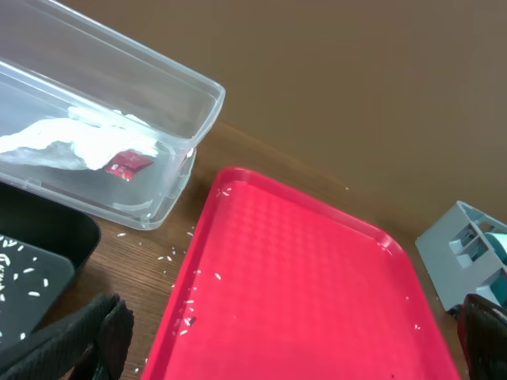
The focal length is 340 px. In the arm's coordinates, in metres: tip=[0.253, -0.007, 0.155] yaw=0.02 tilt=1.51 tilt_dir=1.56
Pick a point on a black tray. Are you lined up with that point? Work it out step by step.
Black tray: at (56, 231)
Where the gripper would land if lowered straight down: below the image
Offset right in the image: about -0.118 m
Offset up in the image: about 0.134 m
Image right, in the arm's axes = (cos(yaw), sin(yaw)) = (cos(0.02), sin(0.02)) = (1.000, 0.020)
Image up, in the arm's axes = (-sin(yaw), cos(yaw)) = (-0.020, 1.000)
Move = offset right * image right + offset up * image up = -0.118 * (1.000, 0.020) + 0.134 * (-0.020, 1.000) = (-0.121, 0.132) m
Target = tip + move = (0.253, -0.007) + (-0.121, 0.132) = (0.132, 0.125) m
Distance to move = sqrt((-0.121)^2 + 0.132^2) = 0.179 m
Lined up (within 0.02 m)? 0.179 >= 0.02, so no
